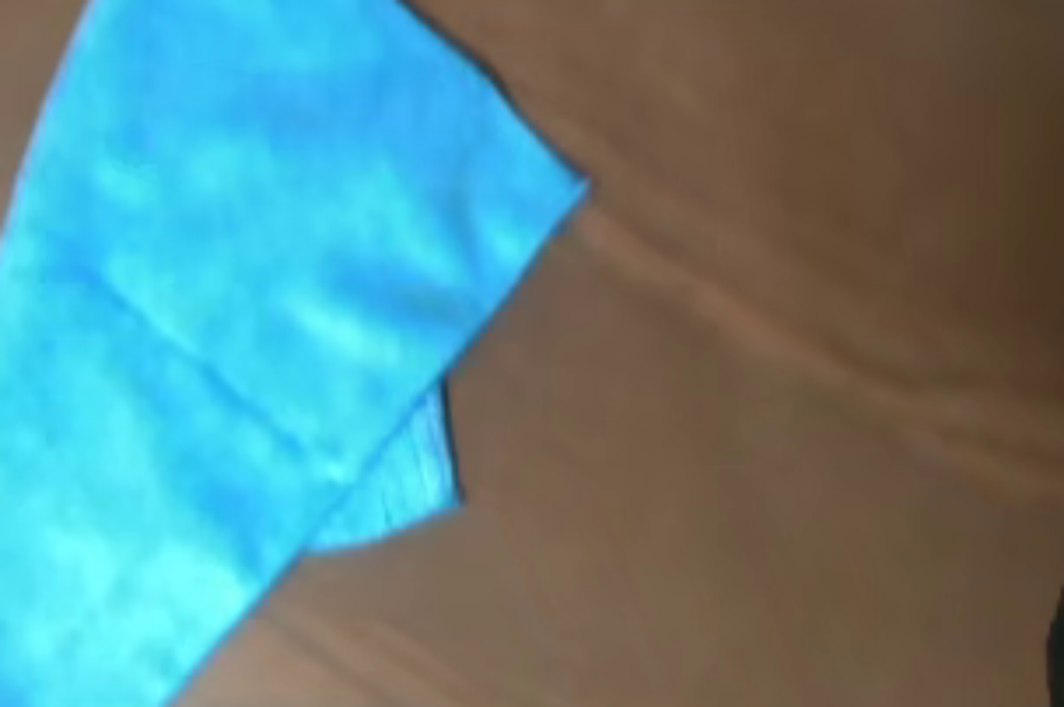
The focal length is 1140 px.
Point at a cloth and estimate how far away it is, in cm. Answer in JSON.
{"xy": [295, 194], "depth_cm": 42.9}
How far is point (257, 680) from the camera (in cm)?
40.7
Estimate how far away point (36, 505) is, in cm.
40.4
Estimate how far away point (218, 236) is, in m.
0.424
